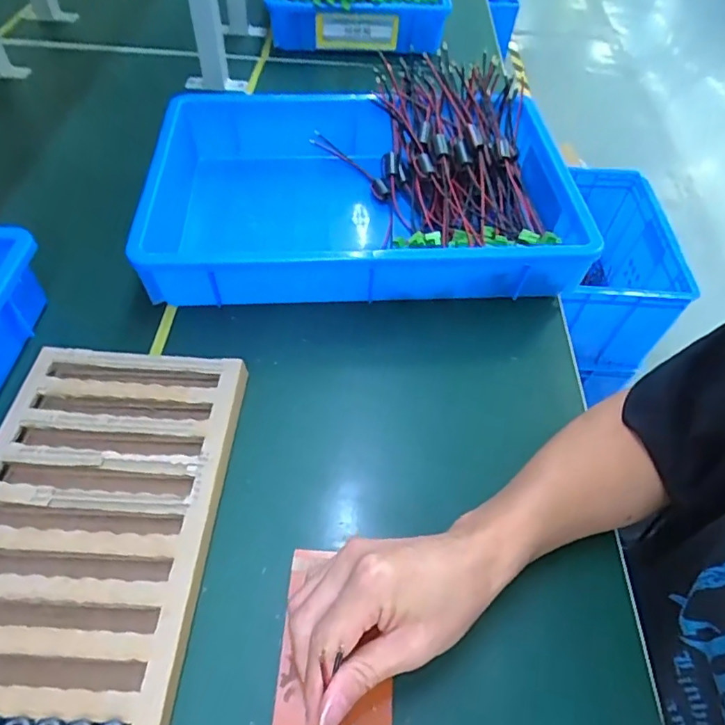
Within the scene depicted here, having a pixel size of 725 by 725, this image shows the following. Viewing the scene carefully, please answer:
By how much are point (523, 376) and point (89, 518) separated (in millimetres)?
406

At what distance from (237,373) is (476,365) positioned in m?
0.239

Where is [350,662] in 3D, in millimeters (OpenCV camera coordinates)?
(-7, 167, 297)

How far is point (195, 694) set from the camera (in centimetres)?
32.7

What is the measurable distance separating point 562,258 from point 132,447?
40.1 centimetres

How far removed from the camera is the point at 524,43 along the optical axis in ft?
5.973

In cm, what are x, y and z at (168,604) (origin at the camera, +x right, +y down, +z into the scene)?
(-12.4, 15.5, 34.2)

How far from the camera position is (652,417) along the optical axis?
0.379m

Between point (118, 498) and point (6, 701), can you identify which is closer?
point (6, 701)

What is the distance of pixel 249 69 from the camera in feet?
2.486

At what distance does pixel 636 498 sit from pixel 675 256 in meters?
0.786

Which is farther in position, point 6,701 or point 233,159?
point 233,159

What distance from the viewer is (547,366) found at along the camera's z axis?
53.8 centimetres

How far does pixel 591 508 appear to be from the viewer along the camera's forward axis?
0.369 metres

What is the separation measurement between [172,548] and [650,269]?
985mm

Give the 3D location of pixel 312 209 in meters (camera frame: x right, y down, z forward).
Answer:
(-0.059, -0.178, 0.621)

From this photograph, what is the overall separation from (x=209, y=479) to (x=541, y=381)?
0.333m

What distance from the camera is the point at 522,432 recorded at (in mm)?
525

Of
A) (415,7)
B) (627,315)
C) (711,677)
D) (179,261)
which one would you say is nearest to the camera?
(711,677)

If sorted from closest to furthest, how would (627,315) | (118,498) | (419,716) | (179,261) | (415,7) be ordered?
(419,716) → (118,498) → (179,261) → (415,7) → (627,315)

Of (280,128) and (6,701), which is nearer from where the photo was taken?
(6,701)

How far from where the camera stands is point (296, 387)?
0.489 metres

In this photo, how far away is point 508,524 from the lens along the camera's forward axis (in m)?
0.345
